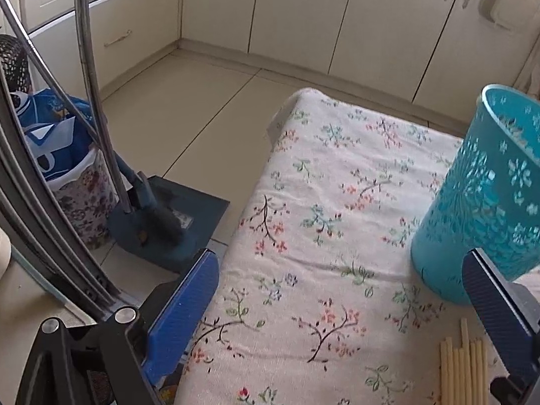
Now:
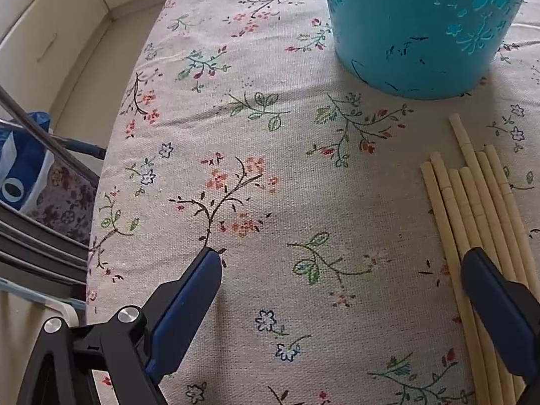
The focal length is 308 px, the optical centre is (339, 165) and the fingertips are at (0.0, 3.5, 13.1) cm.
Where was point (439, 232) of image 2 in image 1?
[441, 379]
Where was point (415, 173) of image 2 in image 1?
[437, 345]
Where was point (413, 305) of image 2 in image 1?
out of view
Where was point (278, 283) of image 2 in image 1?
[355, 386]
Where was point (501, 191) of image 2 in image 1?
[476, 365]
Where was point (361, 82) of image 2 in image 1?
[421, 281]
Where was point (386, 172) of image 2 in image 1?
[422, 341]
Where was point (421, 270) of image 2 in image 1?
[428, 396]
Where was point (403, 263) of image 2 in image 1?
[420, 390]
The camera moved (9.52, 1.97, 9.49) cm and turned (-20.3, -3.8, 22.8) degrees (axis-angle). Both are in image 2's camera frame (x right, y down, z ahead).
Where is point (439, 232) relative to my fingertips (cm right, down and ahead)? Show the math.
Match in image 1: (441, 379)
Lens distortion: too large to triangulate
Estimated depth ≈ 12.6 cm
Right of the camera ≈ 4.4 cm
Down from the camera ≈ 2.9 cm
Offset = (right, down, depth) - fingertips = (4.4, 2.9, 12.6) - (0.0, 3.5, 13.1) = (4.4, -0.6, -0.5) cm
Would the fingertips close on that exact spot? maybe
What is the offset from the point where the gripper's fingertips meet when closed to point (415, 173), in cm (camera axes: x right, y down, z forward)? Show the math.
Match in image 1: (437, 345)
Lens distortion: too large to triangulate
Estimated depth ≈ 14.1 cm
Right of the camera = (x - centre x) × depth / focal length = (415 - 339) × 14.1 / 308 = 3.5 cm
Down from the camera = (y - centre y) × depth / focal length = (173 - 165) × 14.1 / 308 = 0.4 cm
Offset = (right, down, depth) - fingertips = (3.5, 0.4, 14.1) - (0.0, 3.5, 13.1) = (3.5, -3.1, 1.0) cm
Would the fingertips close on that exact spot? no
